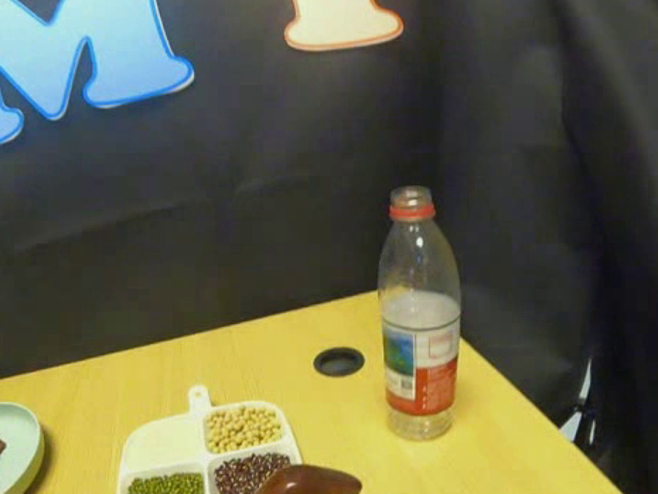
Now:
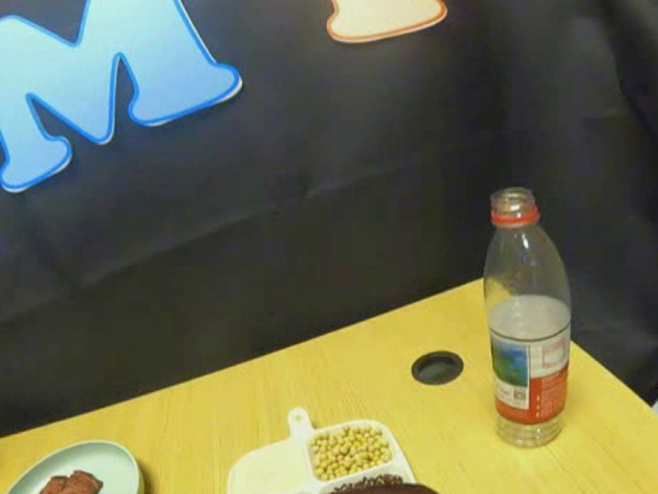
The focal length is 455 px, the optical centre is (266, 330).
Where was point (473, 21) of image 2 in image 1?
[428, 41]
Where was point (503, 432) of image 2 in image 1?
[392, 423]
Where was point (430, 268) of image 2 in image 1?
[347, 272]
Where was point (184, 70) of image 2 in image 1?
[143, 59]
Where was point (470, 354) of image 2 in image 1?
[371, 351]
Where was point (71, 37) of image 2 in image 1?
[46, 17]
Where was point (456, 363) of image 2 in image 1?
[358, 359]
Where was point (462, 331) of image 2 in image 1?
[367, 330]
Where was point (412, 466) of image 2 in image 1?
[300, 447]
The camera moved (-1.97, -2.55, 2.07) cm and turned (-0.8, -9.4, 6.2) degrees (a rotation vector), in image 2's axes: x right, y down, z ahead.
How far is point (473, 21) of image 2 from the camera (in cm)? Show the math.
Match in image 1: (428, 41)
Lens distortion: too large to triangulate
Estimated depth ≈ 41.3 cm
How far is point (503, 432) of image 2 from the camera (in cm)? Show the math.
Match in image 1: (392, 423)
Lens distortion: too large to triangulate
Estimated depth ≈ 31.9 cm
